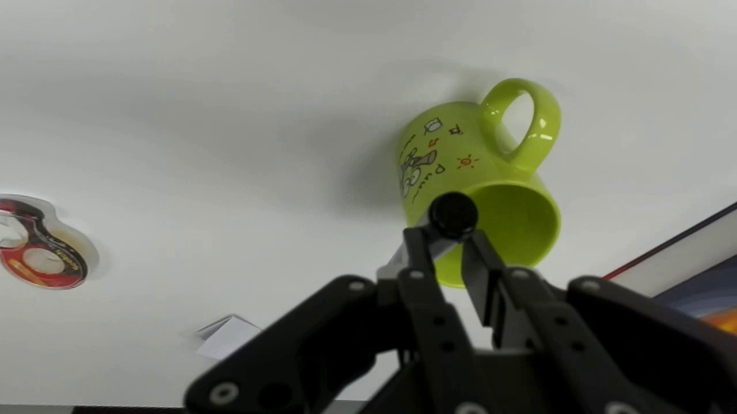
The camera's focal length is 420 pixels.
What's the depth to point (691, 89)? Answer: roughly 30 cm
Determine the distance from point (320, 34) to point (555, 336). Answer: roughly 23 cm
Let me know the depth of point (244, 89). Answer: roughly 28 cm
